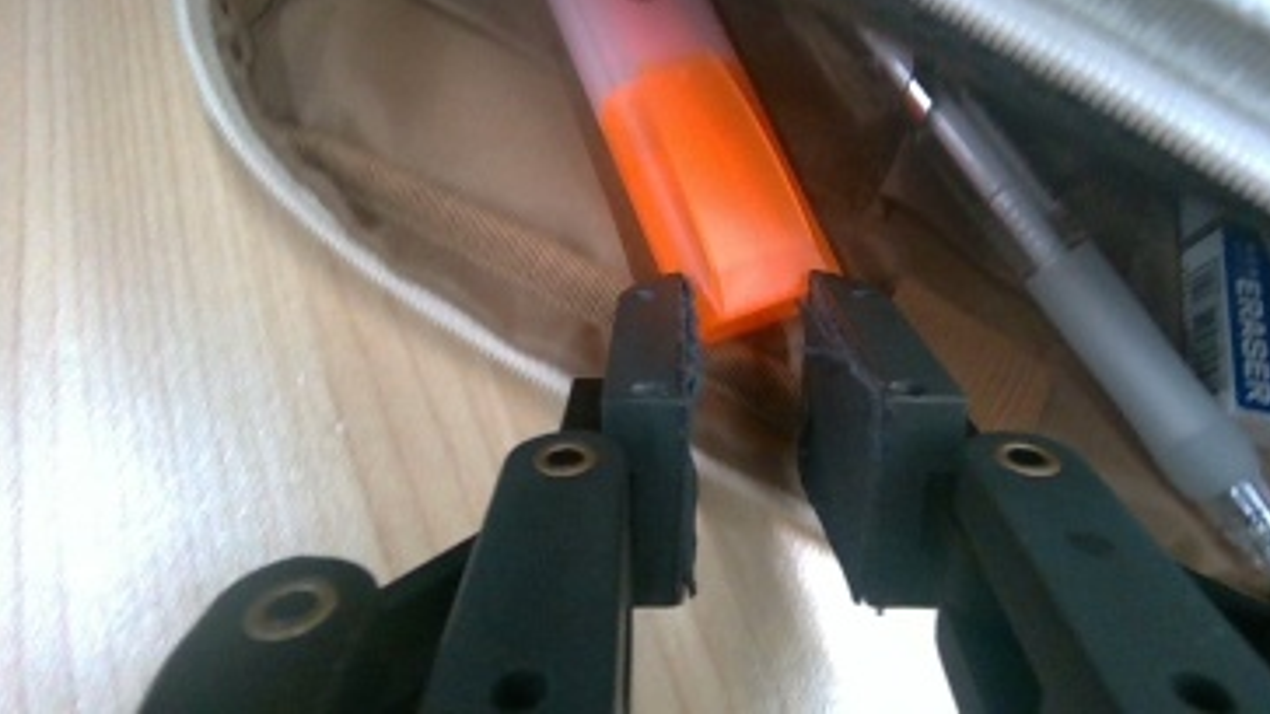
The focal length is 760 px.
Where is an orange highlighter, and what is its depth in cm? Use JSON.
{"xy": [729, 232], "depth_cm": 9.4}
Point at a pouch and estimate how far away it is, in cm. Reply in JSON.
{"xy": [390, 89], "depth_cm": 12.5}
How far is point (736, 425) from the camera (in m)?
0.112
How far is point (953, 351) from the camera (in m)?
0.108
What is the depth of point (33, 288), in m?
0.117
